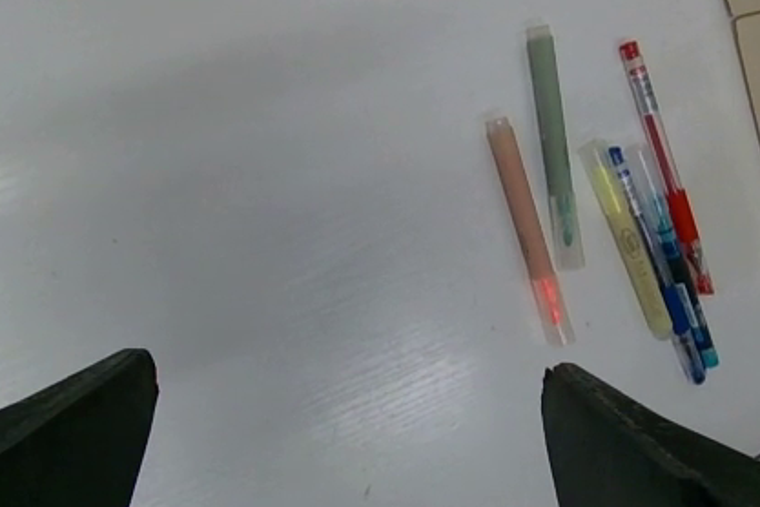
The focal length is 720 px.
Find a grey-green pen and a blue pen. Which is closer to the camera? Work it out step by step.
Grey-green pen: at (542, 48), depth ≈ 33.9 cm
Blue pen: at (671, 290), depth ≈ 39.3 cm
Comparison: 33.9 < 39.3
Closer to the camera: grey-green pen
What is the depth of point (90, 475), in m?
0.119
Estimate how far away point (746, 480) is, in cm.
8.3
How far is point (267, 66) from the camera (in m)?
0.291
